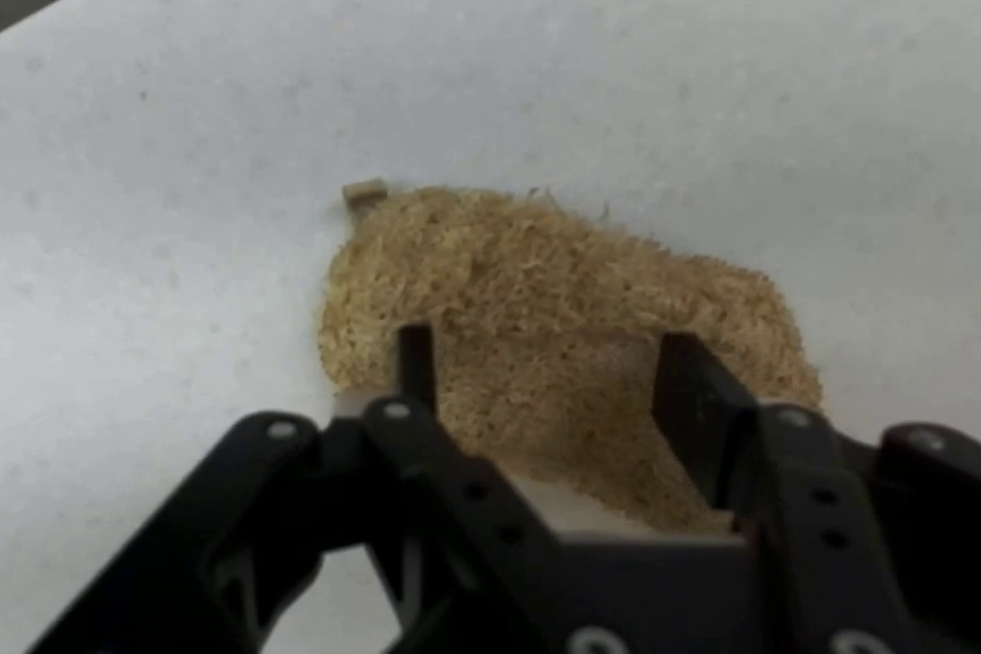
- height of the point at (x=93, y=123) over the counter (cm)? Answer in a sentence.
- Measured up from the counter, the point at (x=93, y=123) is at 0.0 cm.
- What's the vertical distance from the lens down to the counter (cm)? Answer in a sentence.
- The lens's height over the counter is 17.4 cm.
